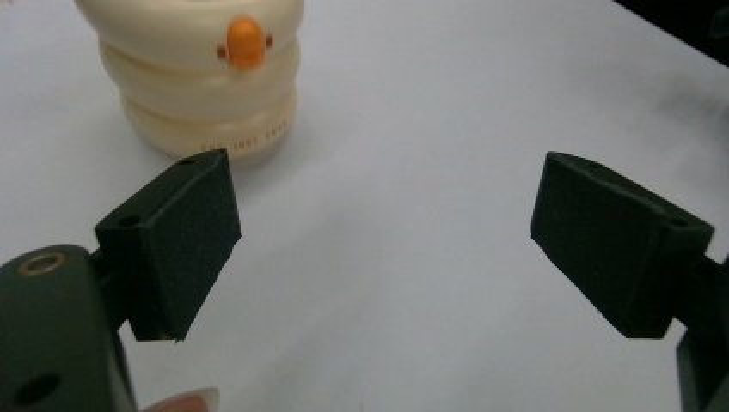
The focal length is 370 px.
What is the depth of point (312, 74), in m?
0.294
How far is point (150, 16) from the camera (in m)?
0.145
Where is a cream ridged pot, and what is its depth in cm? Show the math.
Location: (203, 81)
Edges: (112, 79), (294, 79)
Size in pixels = 294 - 112 = 182 px
Actual size ≈ 8.7 cm
Distance from the camera = focal length · actual size / size in pixels = 370 · 8.7 / 182 = 17.7 cm
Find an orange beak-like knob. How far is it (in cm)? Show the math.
Location: (245, 42)
Edges: (227, 42), (265, 42)
Size in pixels = 265 - 227 = 38 px
Actual size ≈ 1.6 cm
Distance from the camera = focal length · actual size / size in pixels = 370 · 1.6 / 38 = 15.6 cm
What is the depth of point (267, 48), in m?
0.168
